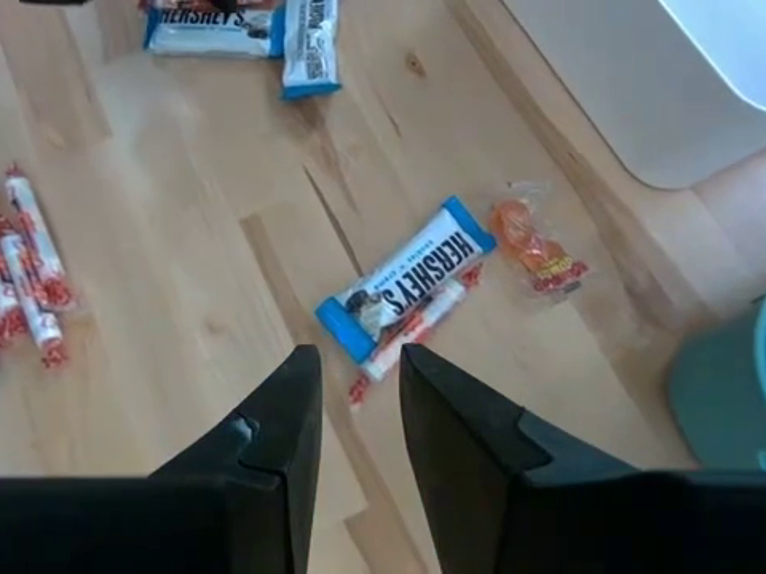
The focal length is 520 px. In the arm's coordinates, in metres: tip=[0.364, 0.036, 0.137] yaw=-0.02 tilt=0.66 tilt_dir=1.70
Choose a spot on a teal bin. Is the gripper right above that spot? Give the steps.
Teal bin: pixel (752, 375)
Going straight down, the gripper lands at: (380, 410)
Error right in the picture ≈ 0.124 m
Error up in the picture ≈ 0.006 m
Picture right, in the arm's axes = (cos(yaw), sin(yaw)) = (cos(-0.02), sin(-0.02)) = (1.000, -0.020)
Picture up, in the arm's axes = (-sin(yaw), cos(yaw)) = (0.020, 1.000)
Move = error right × picture right + error up × picture up = 0.124 × (1.000, -0.020) + 0.006 × (0.020, 1.000) = (0.124, 0.004) m
Goal = tip + move = (0.364, 0.036) + (0.124, 0.004) = (0.488, 0.040) m
Length of the move = √(0.124² + 0.004²) = 0.124 m
Lined up (within 0.02 m)? 0.124 ≥ 0.02, so no
